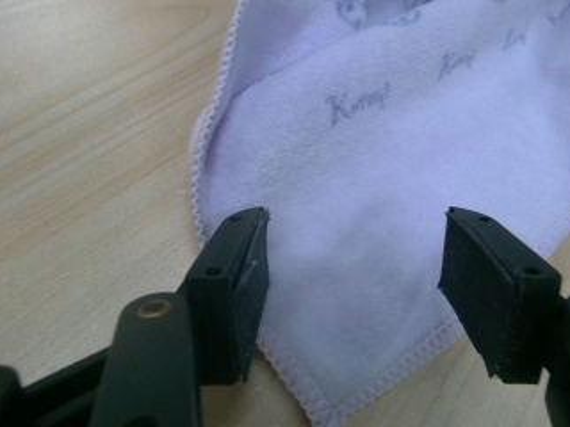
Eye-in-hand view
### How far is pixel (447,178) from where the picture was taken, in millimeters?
132 mm.

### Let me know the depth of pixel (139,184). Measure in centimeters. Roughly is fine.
12 cm.

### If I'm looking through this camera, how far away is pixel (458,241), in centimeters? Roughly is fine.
8 cm.

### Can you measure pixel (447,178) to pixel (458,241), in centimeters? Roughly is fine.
5 cm.

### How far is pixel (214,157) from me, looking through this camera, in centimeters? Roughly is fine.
11 cm.

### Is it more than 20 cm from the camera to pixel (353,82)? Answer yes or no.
No.

